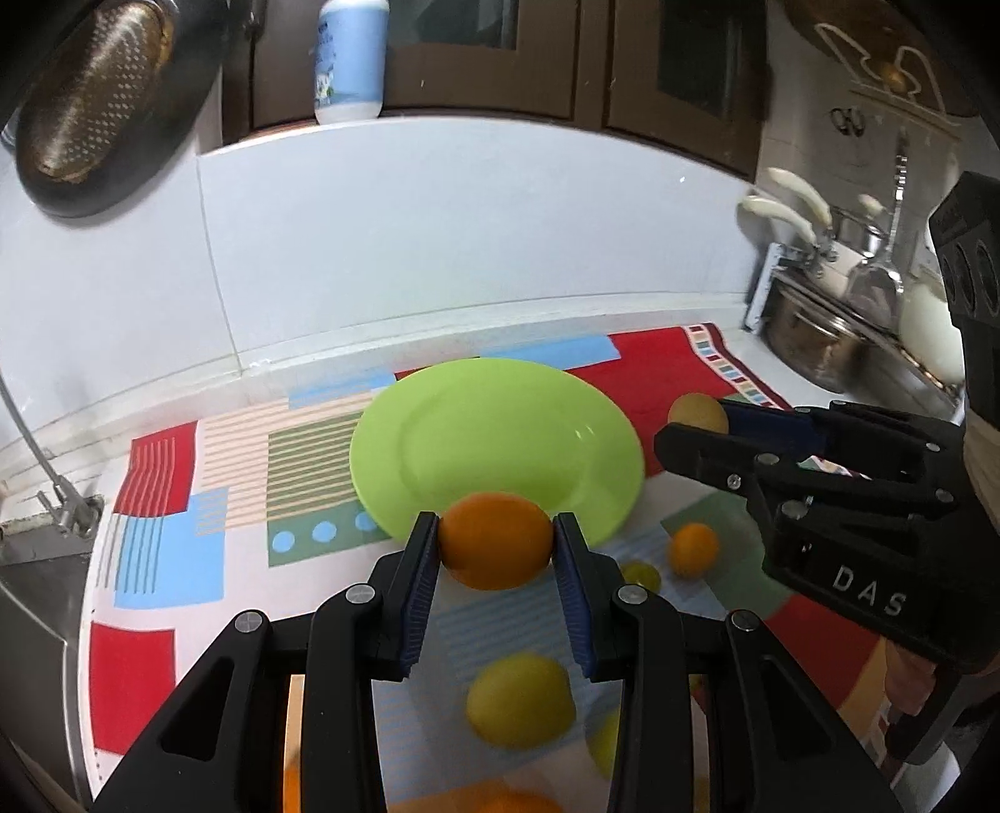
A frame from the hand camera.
The width across the orange at (494, 540) works out to 1.3 inches.
The camera sees the large yellow-green fruit at (519, 704) at a depth of 5.0 inches.
